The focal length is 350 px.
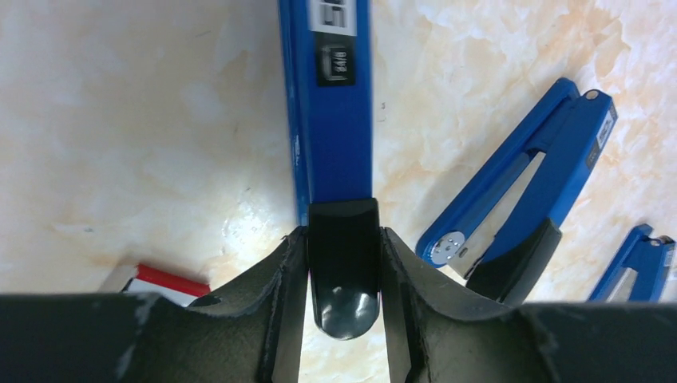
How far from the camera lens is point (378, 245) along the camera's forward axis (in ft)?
0.435

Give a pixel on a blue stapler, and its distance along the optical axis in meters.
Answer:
(329, 112), 0.117 meters

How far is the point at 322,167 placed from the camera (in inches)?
4.85

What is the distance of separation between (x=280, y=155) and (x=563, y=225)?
278mm

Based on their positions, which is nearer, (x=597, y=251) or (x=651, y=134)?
(x=651, y=134)

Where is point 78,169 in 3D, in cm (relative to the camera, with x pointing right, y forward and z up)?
(-10.3, 13.2, 0.9)

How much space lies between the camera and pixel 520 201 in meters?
0.206

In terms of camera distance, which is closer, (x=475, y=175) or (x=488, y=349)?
(x=488, y=349)

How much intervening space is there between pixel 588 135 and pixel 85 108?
244 mm

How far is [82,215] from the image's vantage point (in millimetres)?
140

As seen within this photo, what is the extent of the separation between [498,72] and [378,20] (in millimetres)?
84

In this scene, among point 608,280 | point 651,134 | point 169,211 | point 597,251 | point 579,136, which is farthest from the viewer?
point 608,280

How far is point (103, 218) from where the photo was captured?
5.67 inches

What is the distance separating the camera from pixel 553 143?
20.7 centimetres

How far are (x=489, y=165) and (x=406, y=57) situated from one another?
0.326ft

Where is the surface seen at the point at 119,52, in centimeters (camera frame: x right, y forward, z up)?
(-7.9, 11.9, 4.9)

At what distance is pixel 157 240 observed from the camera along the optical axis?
6.25 inches

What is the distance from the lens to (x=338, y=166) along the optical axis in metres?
0.125
